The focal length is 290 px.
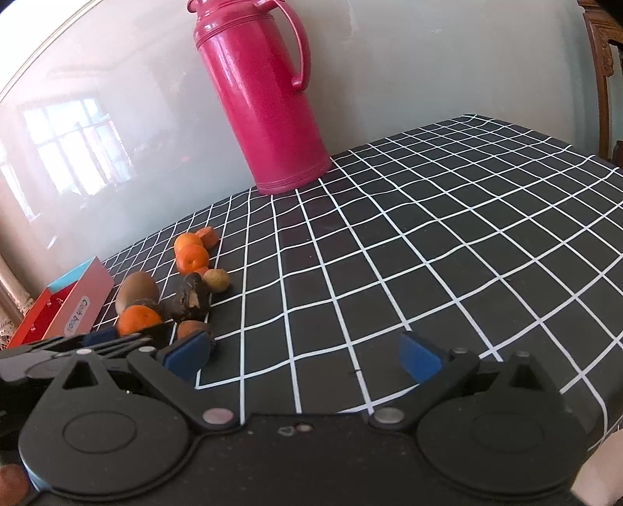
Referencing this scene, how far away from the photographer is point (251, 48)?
1.039 feet

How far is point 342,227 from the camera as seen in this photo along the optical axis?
296 millimetres

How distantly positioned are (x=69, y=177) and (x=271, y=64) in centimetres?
48.9

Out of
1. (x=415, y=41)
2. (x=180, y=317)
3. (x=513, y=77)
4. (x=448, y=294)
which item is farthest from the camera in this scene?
(x=513, y=77)

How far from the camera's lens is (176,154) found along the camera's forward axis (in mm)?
481

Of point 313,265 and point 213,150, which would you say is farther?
point 213,150

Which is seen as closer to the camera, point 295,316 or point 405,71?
point 295,316

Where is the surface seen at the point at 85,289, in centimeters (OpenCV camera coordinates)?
(-31.3, 3.6, 32.7)

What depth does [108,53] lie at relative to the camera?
345 mm

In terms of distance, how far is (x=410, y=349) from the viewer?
0.112 m

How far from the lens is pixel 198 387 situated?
0.189m

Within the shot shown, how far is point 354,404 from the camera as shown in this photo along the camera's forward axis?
5.71 inches

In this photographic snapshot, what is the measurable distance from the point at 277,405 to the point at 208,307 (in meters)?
0.128

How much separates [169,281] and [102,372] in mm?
297

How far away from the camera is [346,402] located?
0.484 feet

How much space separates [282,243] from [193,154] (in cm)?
31.2

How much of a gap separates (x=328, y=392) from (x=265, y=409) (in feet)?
0.132

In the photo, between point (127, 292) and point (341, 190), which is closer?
point (127, 292)

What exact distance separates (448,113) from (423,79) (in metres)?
0.091

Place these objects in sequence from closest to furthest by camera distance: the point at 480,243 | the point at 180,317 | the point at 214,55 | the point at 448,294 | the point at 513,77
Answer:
the point at 448,294, the point at 480,243, the point at 180,317, the point at 214,55, the point at 513,77

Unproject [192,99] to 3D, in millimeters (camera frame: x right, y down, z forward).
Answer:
(-203, -296, 434)

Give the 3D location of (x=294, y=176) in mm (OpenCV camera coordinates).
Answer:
(-16, -131, 424)

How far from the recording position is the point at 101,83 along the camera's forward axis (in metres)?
0.375
